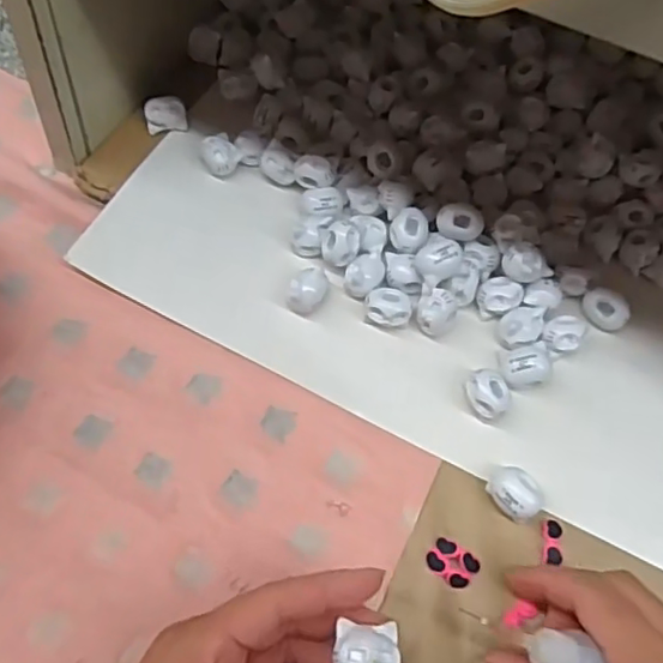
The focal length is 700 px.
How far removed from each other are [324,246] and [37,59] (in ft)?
0.582

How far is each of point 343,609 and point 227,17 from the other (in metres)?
0.388

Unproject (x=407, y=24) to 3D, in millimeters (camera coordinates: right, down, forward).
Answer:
(54, -220, 488)

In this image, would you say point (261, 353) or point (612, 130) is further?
point (612, 130)

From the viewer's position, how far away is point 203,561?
0.332 meters

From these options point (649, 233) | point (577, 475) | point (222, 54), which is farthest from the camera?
point (222, 54)

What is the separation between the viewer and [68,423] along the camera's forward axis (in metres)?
0.357

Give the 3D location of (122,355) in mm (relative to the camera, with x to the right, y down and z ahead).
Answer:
(-114, 13, 376)

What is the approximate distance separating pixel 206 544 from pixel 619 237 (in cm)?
29.6

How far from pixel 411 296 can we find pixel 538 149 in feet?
0.484

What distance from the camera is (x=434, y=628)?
32.9 centimetres

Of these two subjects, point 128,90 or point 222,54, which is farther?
point 222,54

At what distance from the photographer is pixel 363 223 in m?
0.394

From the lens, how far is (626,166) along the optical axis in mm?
427

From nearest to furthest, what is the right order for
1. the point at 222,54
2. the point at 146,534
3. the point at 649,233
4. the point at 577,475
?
the point at 146,534
the point at 577,475
the point at 649,233
the point at 222,54

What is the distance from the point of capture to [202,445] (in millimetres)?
359

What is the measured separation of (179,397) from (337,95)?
0.223 metres

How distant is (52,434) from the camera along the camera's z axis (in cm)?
35.4

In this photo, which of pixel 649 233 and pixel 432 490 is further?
pixel 649 233

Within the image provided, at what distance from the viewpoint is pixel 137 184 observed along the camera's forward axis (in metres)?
0.415

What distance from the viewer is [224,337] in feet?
1.267

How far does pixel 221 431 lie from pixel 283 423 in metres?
0.033

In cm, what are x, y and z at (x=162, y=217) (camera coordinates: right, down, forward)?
(-10.0, -6.8, 40.6)
